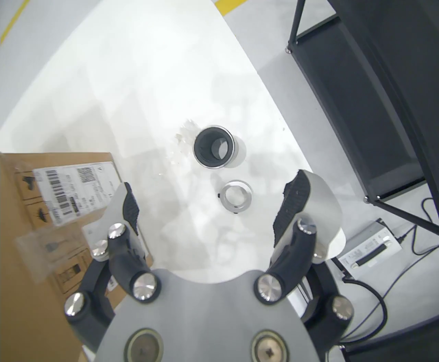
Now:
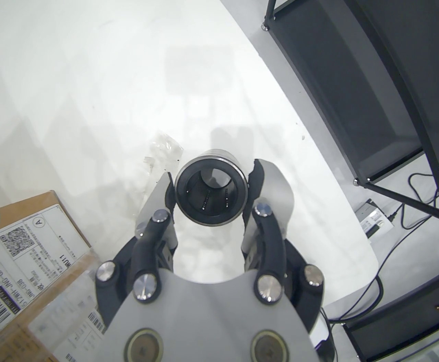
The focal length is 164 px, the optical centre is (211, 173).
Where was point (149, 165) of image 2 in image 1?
[177, 139]
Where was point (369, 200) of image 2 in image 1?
[379, 219]
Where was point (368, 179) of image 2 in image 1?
[378, 197]
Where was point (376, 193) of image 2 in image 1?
[386, 213]
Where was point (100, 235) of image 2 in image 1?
[136, 187]
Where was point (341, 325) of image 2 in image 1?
[340, 348]
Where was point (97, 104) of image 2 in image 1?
[150, 98]
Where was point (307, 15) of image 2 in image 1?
[327, 41]
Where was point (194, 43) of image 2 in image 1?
[215, 65]
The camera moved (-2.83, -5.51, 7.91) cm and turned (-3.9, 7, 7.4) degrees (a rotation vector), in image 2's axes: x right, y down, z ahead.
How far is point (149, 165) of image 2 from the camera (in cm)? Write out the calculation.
Match in image 1: (177, 139)
Lens distortion: small
Corrected for the turn = (177, 139) rotated by (3.9, -7, -7.4) degrees = (150, 132)
Shift in y = 132 - 165 = -33 px
Pixels from centre = 132 - 173 = -41 px
Depth = (focal length × move down - pixels from centre × move ahead) / shift = (164 × (-5.51) - (-41) × 7.91) / (-33) = (-903.64 - (-324.31)) / (-33) = -579.33 / (-33) = 17.6 cm
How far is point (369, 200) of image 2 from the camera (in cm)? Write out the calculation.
Match in image 1: (379, 219)
Lens distortion: too large to triangulate
Depth ≈ 66.9 cm
